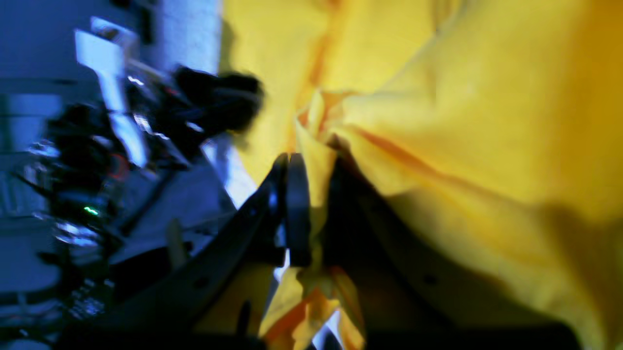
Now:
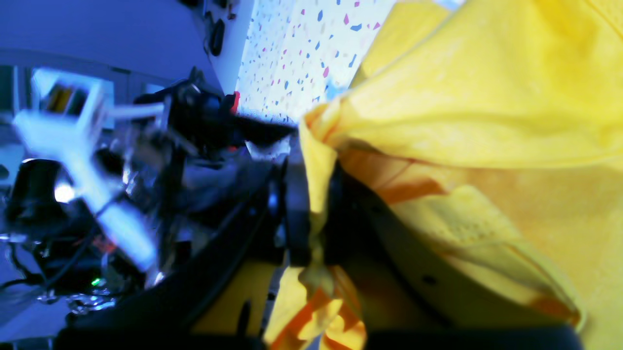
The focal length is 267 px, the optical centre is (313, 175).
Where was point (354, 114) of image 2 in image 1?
moved
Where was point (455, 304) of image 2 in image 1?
on the gripper
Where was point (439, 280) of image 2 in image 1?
on the gripper
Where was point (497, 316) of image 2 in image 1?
on the gripper
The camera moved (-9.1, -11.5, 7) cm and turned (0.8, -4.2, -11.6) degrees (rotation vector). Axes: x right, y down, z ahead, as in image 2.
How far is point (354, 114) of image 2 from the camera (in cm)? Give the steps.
Same point in image 1: it moved, so can't triangulate
Depth ≈ 11.3 cm
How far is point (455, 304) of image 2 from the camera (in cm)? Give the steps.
Same point in image 1: it moves with the camera, so can't triangulate
Depth ≈ 4.8 cm
